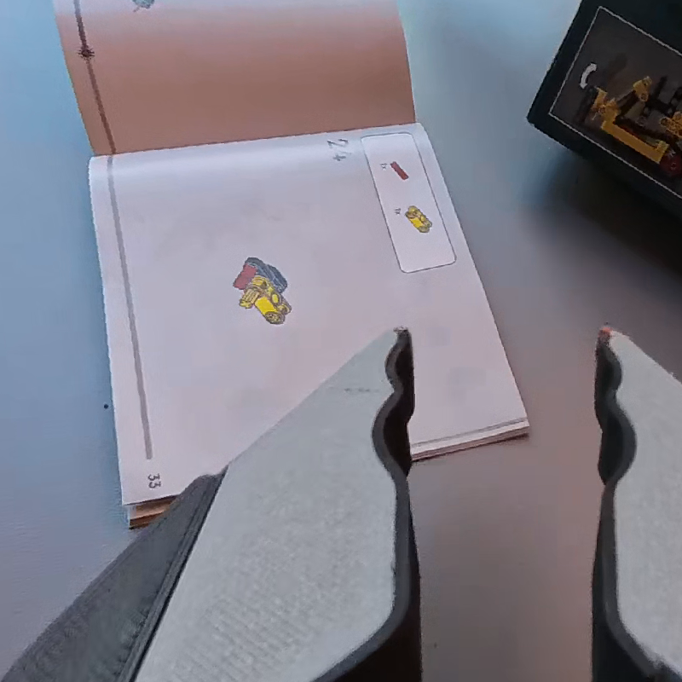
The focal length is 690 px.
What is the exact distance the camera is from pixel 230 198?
0.22 m

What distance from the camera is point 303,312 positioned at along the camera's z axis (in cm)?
20.2

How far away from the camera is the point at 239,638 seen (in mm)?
74

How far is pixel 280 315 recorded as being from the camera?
0.20 metres

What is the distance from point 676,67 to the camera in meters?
0.18

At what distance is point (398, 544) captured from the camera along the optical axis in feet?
0.27

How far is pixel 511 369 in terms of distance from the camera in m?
0.19

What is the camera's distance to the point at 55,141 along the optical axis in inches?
9.65
